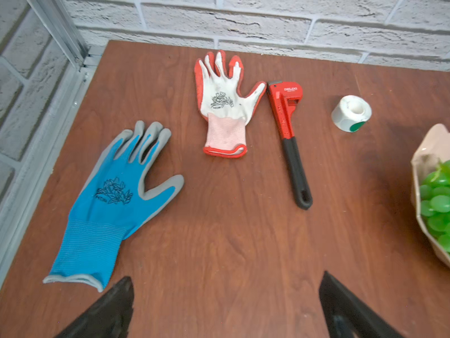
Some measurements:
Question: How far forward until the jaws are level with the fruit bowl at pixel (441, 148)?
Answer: Approximately 21.4cm.

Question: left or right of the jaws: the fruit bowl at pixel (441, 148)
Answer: Right.

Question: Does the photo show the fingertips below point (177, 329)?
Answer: No.

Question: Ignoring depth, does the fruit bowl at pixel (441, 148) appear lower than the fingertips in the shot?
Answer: No.

